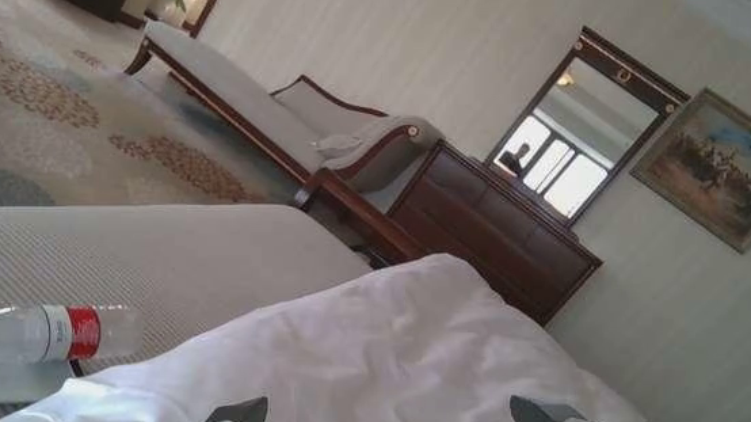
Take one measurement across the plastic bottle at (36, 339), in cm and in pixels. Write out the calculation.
Physical span ≈ 5.8 cm
Edge pixels: (35, 307), (37, 361)
Apparent span = √((37 - 35)² + (361 - 307)²) = 54 px
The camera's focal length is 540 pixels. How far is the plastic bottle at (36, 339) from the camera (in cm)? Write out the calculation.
Depth = focal length · physical span / apparent span = 540 · 5.8 / 54 = 58.0 cm
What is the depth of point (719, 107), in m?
3.018
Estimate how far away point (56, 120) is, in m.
2.199
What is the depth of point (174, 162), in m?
2.635
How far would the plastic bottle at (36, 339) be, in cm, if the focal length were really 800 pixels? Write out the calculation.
Depth = focal length · physical span / apparent span = 800 · 5.8 / 54 = 85.9 cm
